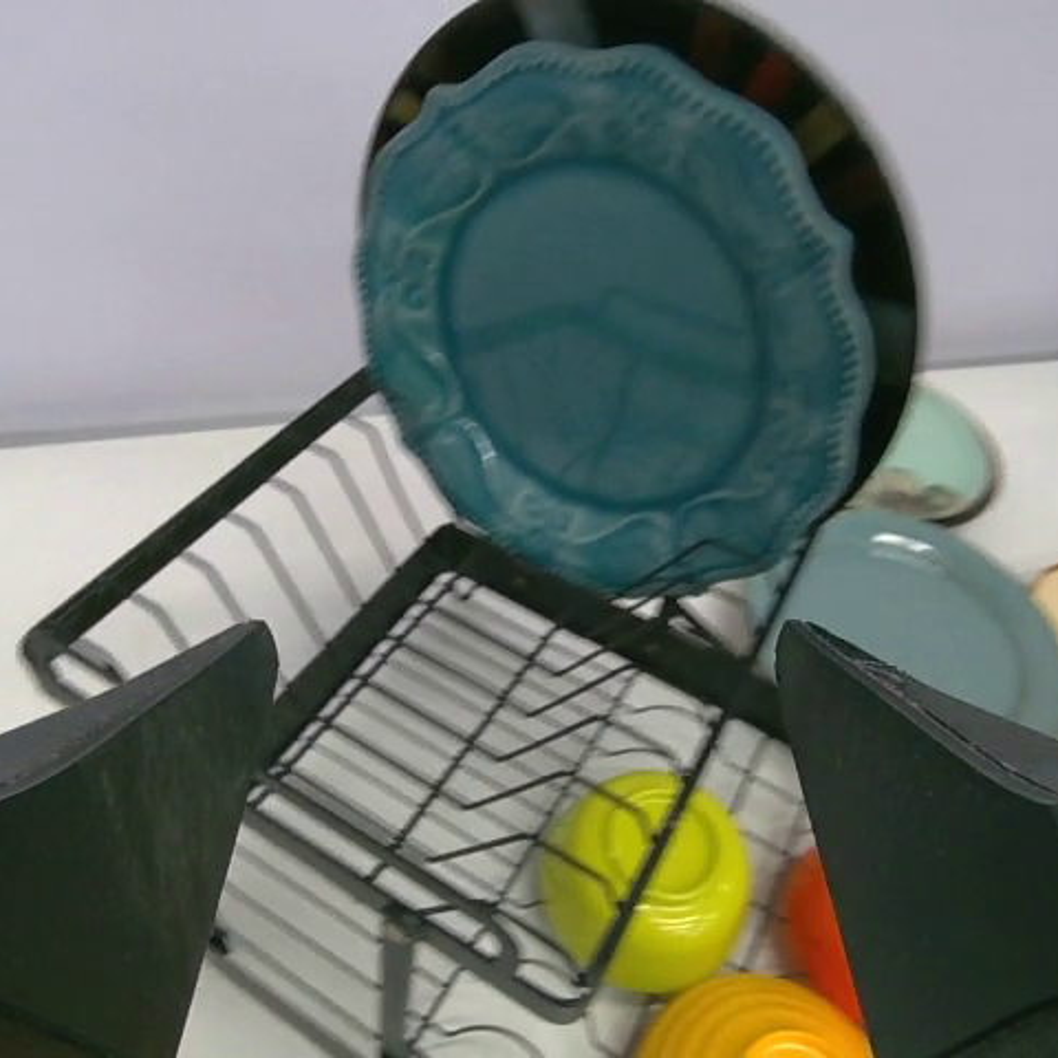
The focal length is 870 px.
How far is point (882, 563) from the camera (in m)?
0.63
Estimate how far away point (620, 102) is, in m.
0.27
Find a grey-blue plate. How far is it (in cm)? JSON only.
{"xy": [891, 583], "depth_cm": 62.4}
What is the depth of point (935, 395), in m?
0.78
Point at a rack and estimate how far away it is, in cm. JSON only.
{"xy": [461, 688], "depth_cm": 54.4}
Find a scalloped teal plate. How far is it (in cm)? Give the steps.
Location: (622, 347)
Opposite edges: (487, 67), (747, 572)
Apparent span = sqrt((747 - 487)**2 + (572 - 67)**2) = 568 px
Actual span ~ 19.4 cm
Depth = focal length * actual span / apparent span = 870 * 19.4 / 568 = 29.7 cm
